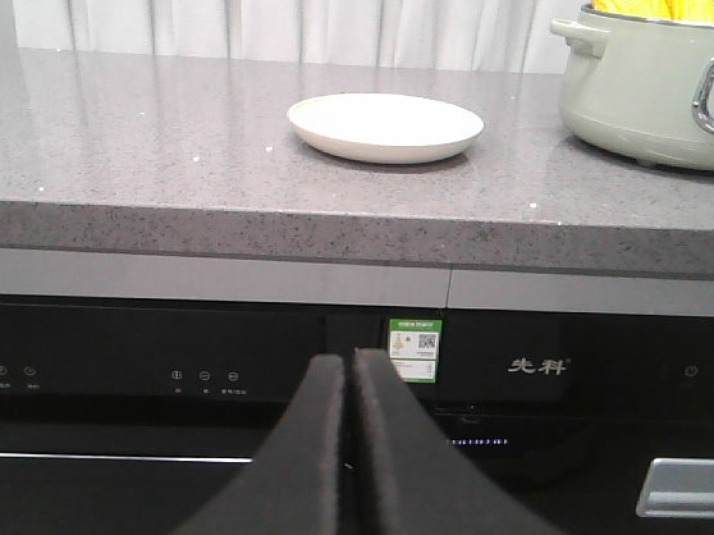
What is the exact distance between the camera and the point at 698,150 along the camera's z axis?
0.564 metres

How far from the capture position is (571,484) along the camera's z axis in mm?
626

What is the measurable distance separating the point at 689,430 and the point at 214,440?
1.428 ft

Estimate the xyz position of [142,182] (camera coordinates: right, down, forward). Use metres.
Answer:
(-0.176, -0.070, 0.517)

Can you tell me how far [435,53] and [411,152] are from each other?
0.558 metres

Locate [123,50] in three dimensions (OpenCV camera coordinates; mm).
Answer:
(-387, -360, 1031)

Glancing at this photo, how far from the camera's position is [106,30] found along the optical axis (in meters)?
1.014

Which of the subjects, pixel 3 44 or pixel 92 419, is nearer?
pixel 92 419

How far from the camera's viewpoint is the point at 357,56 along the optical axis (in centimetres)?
104.2

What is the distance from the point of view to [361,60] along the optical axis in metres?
1.045

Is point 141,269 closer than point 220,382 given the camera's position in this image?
Yes

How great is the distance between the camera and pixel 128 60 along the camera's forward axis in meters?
0.977

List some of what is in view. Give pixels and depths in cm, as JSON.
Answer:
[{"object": "white plate", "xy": [385, 124], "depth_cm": 68.8}]

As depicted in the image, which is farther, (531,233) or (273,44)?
(273,44)

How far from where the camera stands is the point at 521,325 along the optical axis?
1.786ft

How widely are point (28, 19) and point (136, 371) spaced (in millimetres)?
748

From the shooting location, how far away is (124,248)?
49.5 centimetres

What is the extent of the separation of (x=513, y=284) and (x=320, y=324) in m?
0.163
